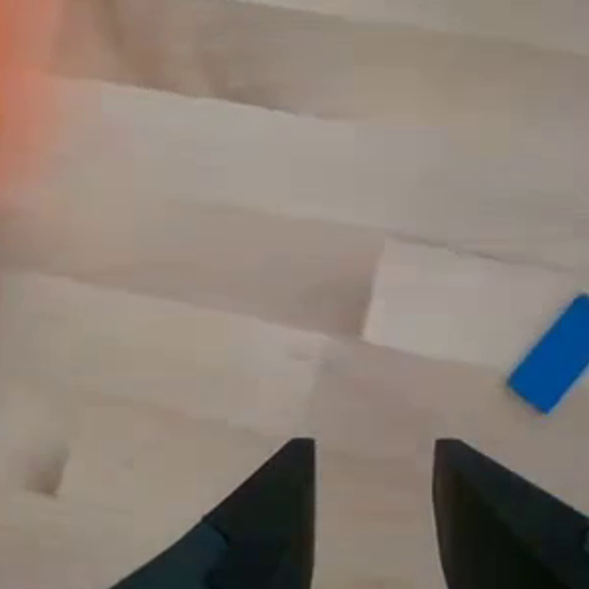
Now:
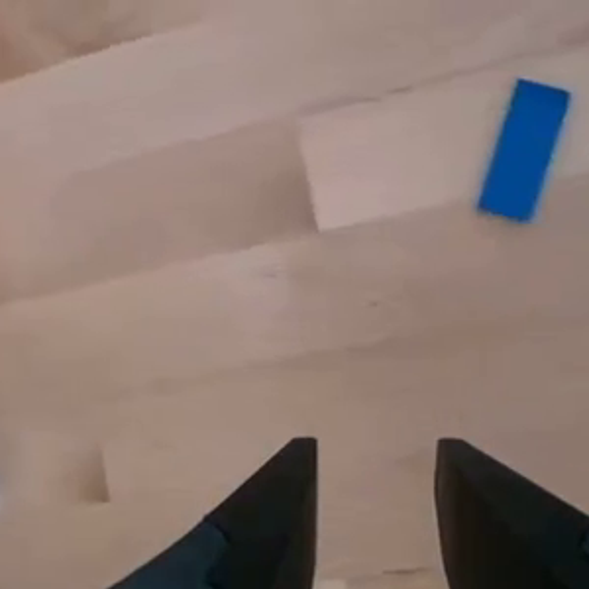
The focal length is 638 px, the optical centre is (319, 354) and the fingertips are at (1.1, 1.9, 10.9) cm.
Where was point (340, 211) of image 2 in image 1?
[387, 331]
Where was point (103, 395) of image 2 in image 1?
[97, 396]
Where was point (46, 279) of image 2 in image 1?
[97, 270]
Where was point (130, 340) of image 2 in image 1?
[146, 358]
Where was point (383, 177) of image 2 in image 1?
[437, 320]
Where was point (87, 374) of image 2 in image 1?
[92, 370]
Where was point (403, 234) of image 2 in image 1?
[433, 376]
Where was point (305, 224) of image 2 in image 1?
[351, 328]
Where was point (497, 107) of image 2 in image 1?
[556, 307]
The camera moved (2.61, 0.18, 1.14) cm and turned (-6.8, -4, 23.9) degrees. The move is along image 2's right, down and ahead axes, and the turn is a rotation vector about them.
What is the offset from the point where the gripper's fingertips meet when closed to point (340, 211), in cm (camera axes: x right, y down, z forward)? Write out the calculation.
In image 1: (387, 331)
Lens distortion: small
With the camera's turn undone = (387, 331) rotated by (6.8, 4, -23.9) degrees = (401, 220)
Shift in x = 401 − 340 = 61 px
Pixels from centre = 401 − 319 = 82 px
Depth = (focal length × move right − pixels from centre × move ahead) / shift = (638 × 2.61 − 82 × 1.14) / 61 = (1665.18 − 93.48) / 61 = 1571.7 / 61 = 25.8 cm
Right of the camera = (x − centre x) × depth / focal length = (340 − 319) × 25.8 / 638 = 0.8 cm
Down from the camera = (y − centre y) × depth / focal length = (211 − 354) × 25.8 / 638 = -5.8 cm
Offset = (right, down, depth) − fingertips = (0.8, -5.8, 25.8) − (1.1, 1.9, 10.9) = (-0.3, -7.7, 14.9) cm
Is that point where the fingertips would close? no
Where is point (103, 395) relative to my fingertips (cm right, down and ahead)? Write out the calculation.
In image 1: (97, 396)
Lens distortion: small
With the camera's turn undone = (97, 396) rotated by (6.8, 4, -23.9) degrees = (166, 397)
Shift in x = 166 − 103 = 63 px
Pixels from centre = 166 − 319 = -153 px
Depth = (focal length × move right − pixels from centre × move ahead) / shift = (638 × 2.61 − (-153) × 1.14) / 63 = (1665.18 − (-174.42)) / 63 = 1839.6 / 63 = 29.2 cm
Right of the camera = (x − centre x) × depth / focal length = (103 − 319) × 29.2 / 638 = -9.9 cm
Down from the camera = (y − centre y) × depth / focal length = (395 − 354) × 29.2 / 638 = 1.9 cm
Offset = (right, down, depth) − fingertips = (-9.9, 1.9, 29.2) − (1.1, 1.9, 10.9) = (-11.0, 0.0, 18.3) cm
Is that point where the fingertips would close? no
